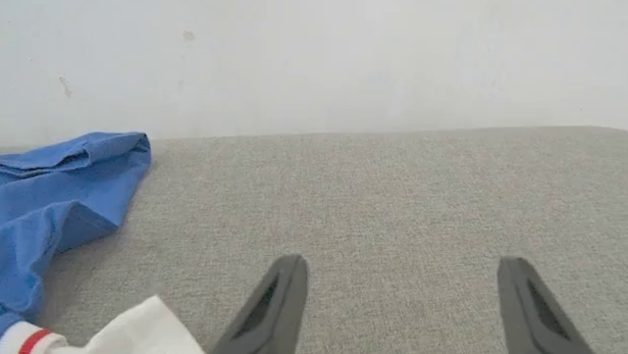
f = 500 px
Give me the range from the camera to the point at (x=529, y=134).
[a] 22.1 cm
[b] 42.8 cm
[c] 11.4 cm
=> [b]
Now find how far the point at (x=58, y=35) is from the point at (x=529, y=134).
[a] 44.0 cm
[b] 22.3 cm
[c] 86.8 cm
[d] 11.3 cm
=> [a]
The point at (x=191, y=84) — depth?
[a] 53.9 cm
[b] 27.1 cm
=> [a]
does the camera sit more than 100 cm from the point at (x=58, y=35)
[a] Yes
[b] No
=> [b]
Checking: how far is the point at (x=595, y=114) from my camera right now?
[a] 56.2 cm
[b] 12.8 cm
[c] 117.7 cm
[d] 26.8 cm
=> [a]
How far does the camera sit from the point at (x=140, y=172)?
[a] 54.1 cm
[b] 34.7 cm
=> [b]
Is it the point at (x=394, y=15) or the point at (x=238, y=255) that's farther from the camera?
[a] the point at (x=394, y=15)
[b] the point at (x=238, y=255)
=> [a]
